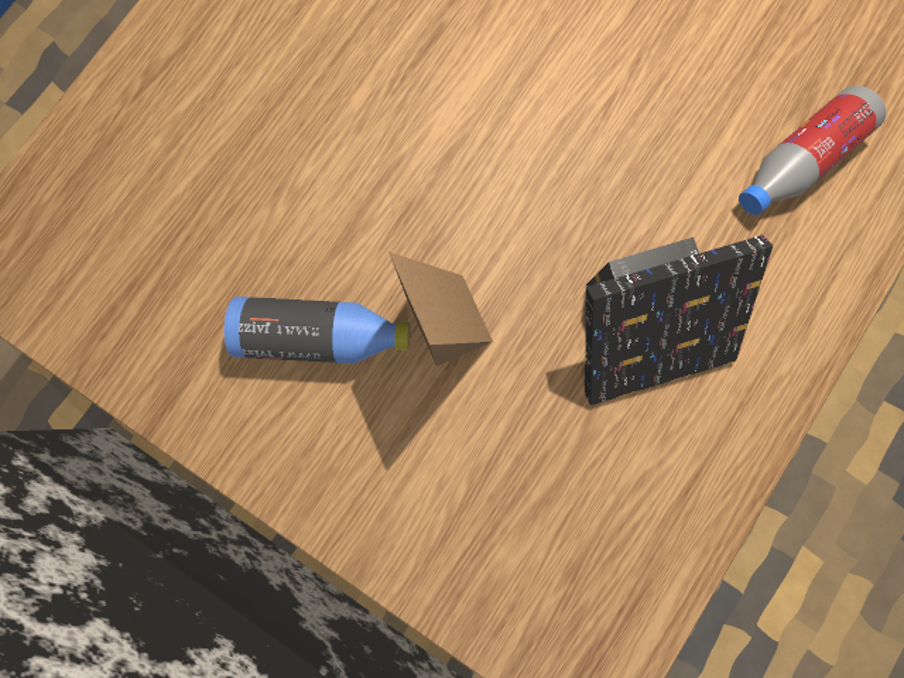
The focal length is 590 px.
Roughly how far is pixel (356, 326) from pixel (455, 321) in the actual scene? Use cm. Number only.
10.7
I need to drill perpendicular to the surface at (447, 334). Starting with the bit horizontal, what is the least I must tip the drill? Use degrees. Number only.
19
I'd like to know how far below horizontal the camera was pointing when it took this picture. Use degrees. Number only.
82
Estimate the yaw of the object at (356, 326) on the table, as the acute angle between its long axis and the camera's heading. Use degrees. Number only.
87
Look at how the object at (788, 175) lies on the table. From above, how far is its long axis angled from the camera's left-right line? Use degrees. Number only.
40
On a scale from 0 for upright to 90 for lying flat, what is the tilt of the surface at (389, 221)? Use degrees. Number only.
90
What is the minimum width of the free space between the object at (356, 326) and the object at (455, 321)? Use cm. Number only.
0.7
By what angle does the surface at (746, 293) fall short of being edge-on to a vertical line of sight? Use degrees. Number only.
34
